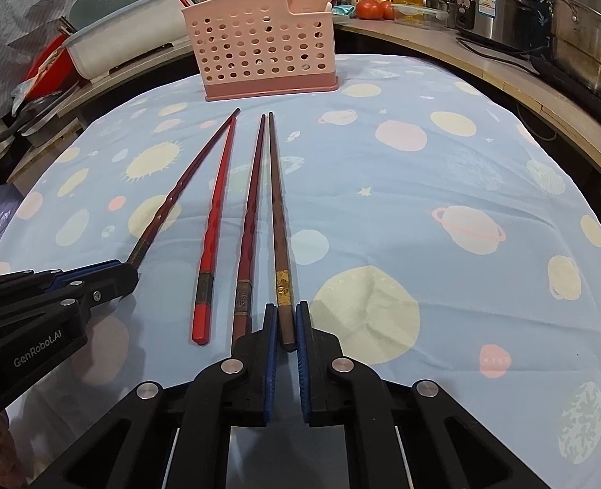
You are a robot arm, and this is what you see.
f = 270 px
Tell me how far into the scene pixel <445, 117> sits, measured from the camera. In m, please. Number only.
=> 0.245
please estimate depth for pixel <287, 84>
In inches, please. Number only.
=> 12.2
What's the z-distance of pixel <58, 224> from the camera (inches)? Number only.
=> 8.1
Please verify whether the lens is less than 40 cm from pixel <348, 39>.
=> nope
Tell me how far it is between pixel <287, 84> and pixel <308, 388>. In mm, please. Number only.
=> 343
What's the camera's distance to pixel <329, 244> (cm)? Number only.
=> 15.4
